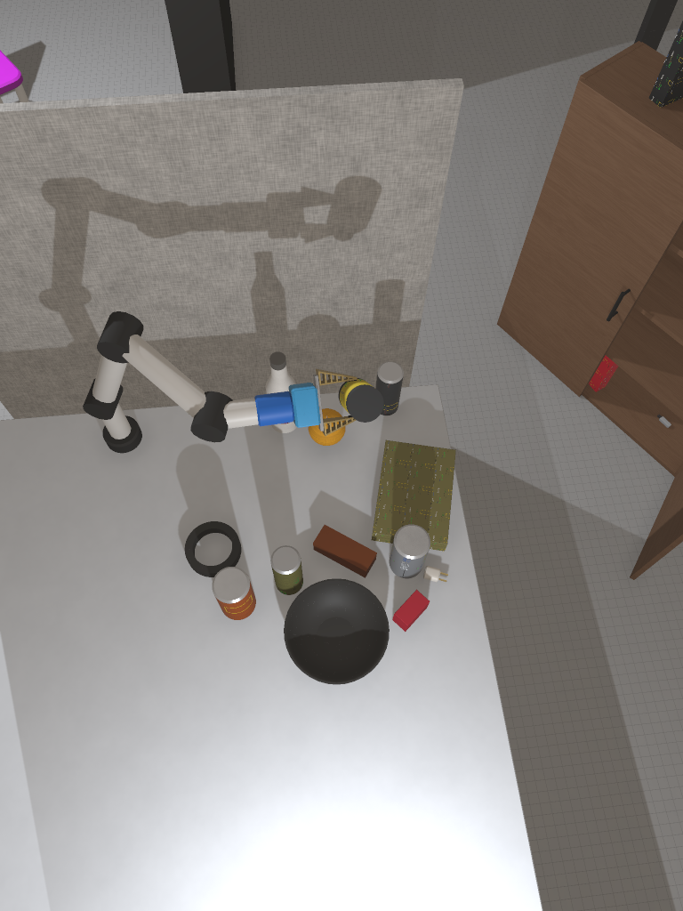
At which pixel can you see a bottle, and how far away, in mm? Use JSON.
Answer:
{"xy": [361, 400], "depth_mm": 1121}

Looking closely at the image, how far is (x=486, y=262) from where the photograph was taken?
2.552 m

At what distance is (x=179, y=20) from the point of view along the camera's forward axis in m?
2.314

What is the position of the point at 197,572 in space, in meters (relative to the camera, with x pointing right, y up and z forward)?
(-0.274, -0.223, 1.356)

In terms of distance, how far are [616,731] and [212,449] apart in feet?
4.149

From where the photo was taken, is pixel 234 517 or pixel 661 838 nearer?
pixel 234 517

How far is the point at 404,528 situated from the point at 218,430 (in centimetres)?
38.9

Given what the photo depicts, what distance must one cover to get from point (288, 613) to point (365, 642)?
0.155 metres

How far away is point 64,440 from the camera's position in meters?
1.491

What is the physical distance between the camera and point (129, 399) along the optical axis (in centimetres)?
193.5

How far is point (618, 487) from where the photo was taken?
2150 millimetres

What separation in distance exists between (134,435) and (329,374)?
0.513 meters

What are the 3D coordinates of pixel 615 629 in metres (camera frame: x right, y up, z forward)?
(0.754, -0.478, 1.953)

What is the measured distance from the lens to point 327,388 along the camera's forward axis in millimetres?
1989

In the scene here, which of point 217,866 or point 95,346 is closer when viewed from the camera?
point 217,866

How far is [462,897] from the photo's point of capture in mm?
1127

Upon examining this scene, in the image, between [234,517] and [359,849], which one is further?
[234,517]

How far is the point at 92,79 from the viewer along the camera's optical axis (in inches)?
117.41
